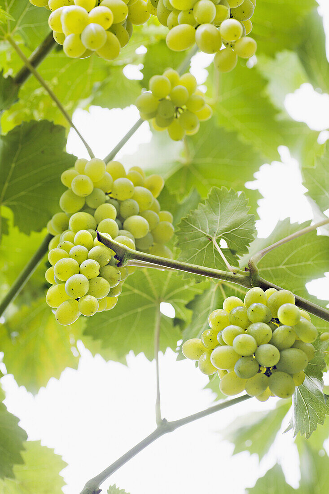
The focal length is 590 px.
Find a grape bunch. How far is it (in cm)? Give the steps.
Position in the image: (106, 216)
Edges: (60, 322), (133, 167)
Span in the image = √((133 - 60)² + (322 - 167)²) = 171 px
Physical span ≈ 12.6 cm
Distance from the camera = focal length · physical span / span in the image = 590 · 12.6 / 171 = 43.5 cm
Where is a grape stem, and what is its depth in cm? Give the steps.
Position in the image: (48, 90)
Edges: (6, 34), (94, 157)
Span in the image = √((94 - 6)² + (157 - 34)²) = 151 px
Physical span ≈ 13.2 cm
Distance from the camera = focal length · physical span / span in the image = 590 · 13.2 / 151 = 51.6 cm
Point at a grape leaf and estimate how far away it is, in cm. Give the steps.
Position in the image: (145, 314)
Edges: (102, 342), (203, 283)
Span in the image = √((203 - 102)² + (342 - 283)²) = 117 px
Physical span ≈ 10.8 cm
Distance from the camera = focal length · physical span / span in the image = 590 · 10.8 / 117 = 54.5 cm
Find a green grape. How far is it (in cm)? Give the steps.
Position in the image: (292, 360)
Edges: (276, 364), (307, 357)
Span in the image = √((307 - 276)² + (364 - 357)²) = 32 px
Physical span ≈ 1.8 cm
Distance from the camera = focal length · physical span / span in the image = 590 · 1.8 / 32 = 33.2 cm
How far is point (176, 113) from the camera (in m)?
0.48
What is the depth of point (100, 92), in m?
0.67
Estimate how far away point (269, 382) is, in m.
0.34
